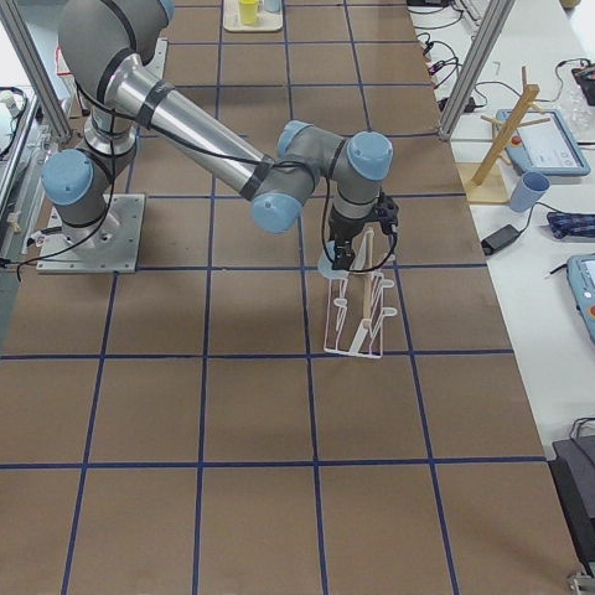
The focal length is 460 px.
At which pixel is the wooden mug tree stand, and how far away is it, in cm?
(487, 180), 139.9 cm
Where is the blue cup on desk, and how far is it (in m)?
(532, 185), 1.301 m
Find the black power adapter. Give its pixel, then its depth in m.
(508, 233), 1.298 m
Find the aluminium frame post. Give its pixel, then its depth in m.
(476, 67), 1.196 m
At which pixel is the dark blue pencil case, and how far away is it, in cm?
(562, 226), 130.5 cm
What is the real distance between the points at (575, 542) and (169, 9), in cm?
122.9
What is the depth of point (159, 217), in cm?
126.1
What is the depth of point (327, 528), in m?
0.89
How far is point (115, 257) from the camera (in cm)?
118.3
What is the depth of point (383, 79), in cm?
155.0
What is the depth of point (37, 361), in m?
1.05
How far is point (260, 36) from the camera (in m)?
1.67
